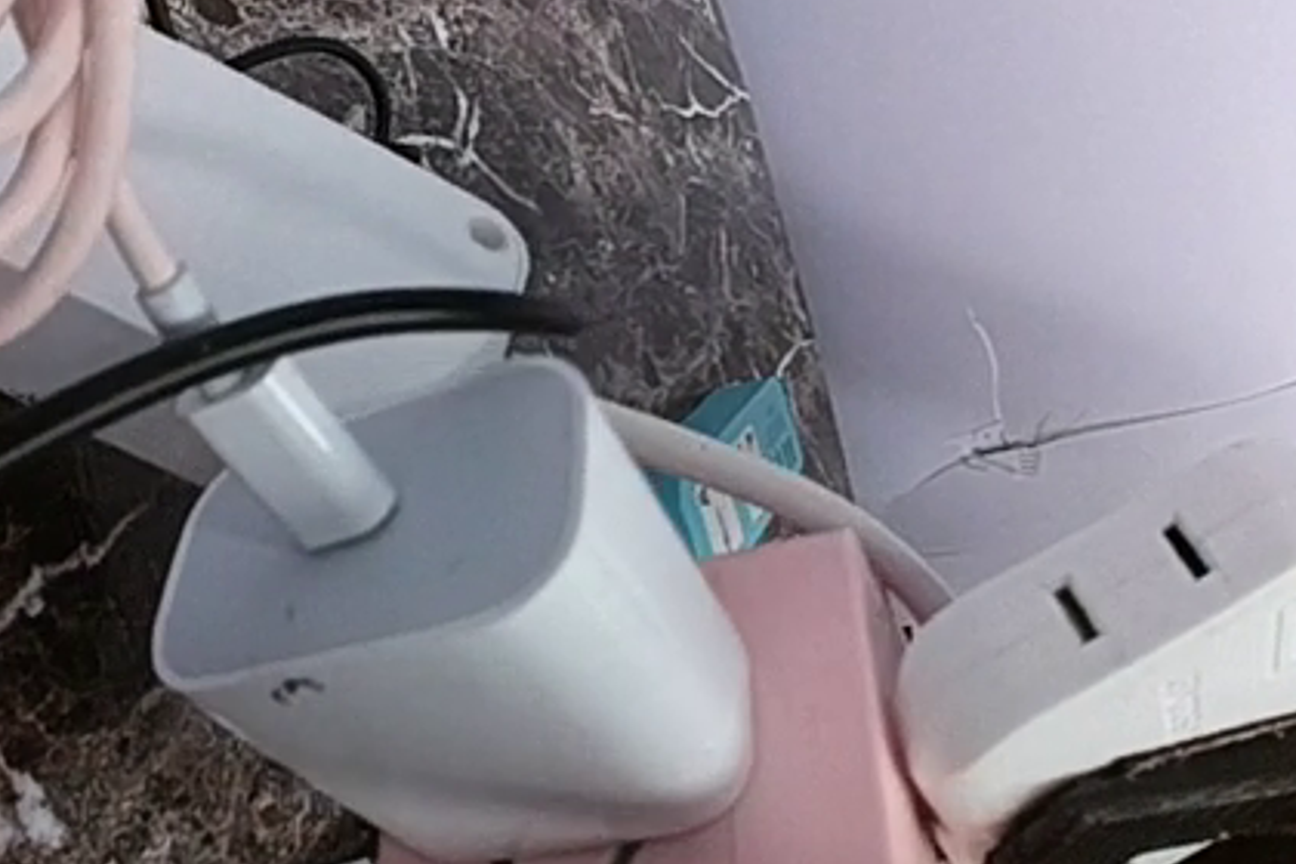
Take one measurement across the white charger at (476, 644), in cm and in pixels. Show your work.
Actual size: about 4.1 cm
Endpoints: (250, 742), (686, 554)
Apparent size = sqrt((686 - 250)^2 + (742 - 554)^2) = 475 px
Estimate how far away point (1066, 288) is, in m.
0.689
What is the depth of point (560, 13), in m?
0.438
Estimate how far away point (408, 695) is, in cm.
7.9
